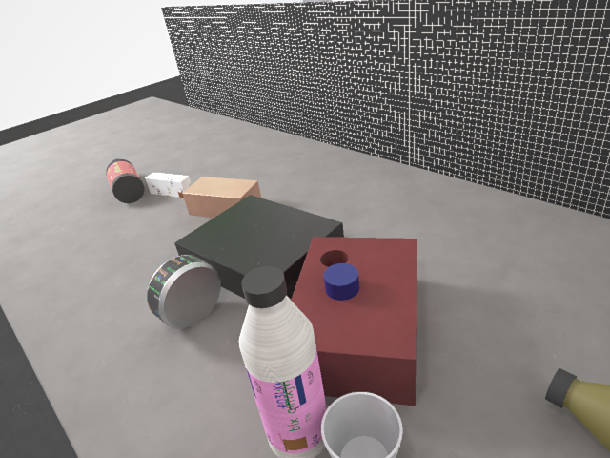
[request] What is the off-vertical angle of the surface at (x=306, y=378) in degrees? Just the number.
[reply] 0
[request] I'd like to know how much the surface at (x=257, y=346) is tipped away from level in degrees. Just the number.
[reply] 67
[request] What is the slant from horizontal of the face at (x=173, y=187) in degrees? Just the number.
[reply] 90
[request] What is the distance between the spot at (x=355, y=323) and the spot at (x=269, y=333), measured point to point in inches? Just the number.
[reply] 5.3
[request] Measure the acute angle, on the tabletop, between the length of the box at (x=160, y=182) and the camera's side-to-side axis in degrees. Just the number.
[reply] 25
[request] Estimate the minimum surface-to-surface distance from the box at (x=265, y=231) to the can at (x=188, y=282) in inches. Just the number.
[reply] 0.6
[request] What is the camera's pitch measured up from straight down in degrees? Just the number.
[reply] 57
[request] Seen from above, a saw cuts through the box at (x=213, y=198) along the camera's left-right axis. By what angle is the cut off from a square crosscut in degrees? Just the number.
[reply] 63
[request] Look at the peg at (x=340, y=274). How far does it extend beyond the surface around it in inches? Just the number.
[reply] 0.8
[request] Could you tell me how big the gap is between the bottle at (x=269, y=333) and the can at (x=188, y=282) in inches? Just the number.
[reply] 6.5
